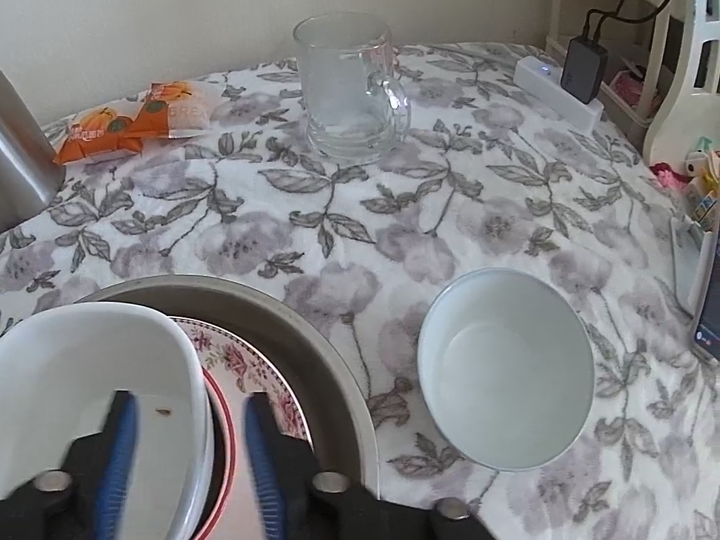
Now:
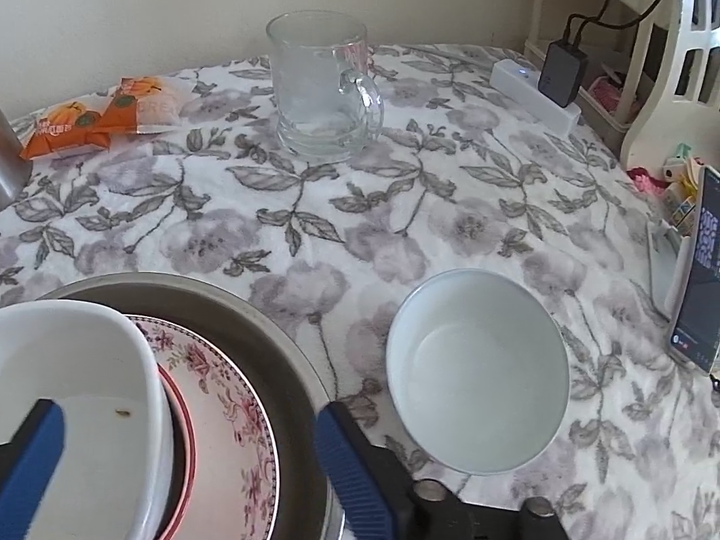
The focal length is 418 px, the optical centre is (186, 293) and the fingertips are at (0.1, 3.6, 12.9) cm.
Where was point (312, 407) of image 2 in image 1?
[347, 405]
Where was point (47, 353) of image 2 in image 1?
[90, 354]
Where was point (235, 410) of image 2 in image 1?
[272, 407]
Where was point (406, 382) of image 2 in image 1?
[436, 380]
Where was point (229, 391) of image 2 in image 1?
[266, 390]
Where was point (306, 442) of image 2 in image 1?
[340, 440]
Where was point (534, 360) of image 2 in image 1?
[561, 358]
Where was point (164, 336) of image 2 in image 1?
[202, 337]
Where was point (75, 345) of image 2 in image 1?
[118, 346]
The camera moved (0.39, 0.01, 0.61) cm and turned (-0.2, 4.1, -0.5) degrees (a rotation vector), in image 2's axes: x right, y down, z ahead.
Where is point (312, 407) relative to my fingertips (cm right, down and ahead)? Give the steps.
In image 1: (347, 405)
Lens distortion: too large to triangulate
Depth ≈ 17.9 cm
Right of the camera ≈ 5.7 cm
Down from the camera ≈ 5.2 cm
Offset = (right, down, depth) − fingertips = (5.7, 5.2, 17.9) − (0.1, 3.6, 12.9) = (5.6, 1.6, 5.0) cm
Is that point where the fingertips would close? no
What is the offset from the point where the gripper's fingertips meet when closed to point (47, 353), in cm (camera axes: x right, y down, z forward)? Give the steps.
In image 1: (90, 354)
Lens distortion: too large to triangulate
Depth ≈ 17.4 cm
Right of the camera ≈ -6.0 cm
Down from the camera ≈ 2.6 cm
Offset = (right, down, depth) − fingertips = (-6.0, 2.6, 17.4) − (0.1, 3.6, 12.9) = (-6.1, -1.0, 4.5) cm
Is that point where the fingertips would close? no
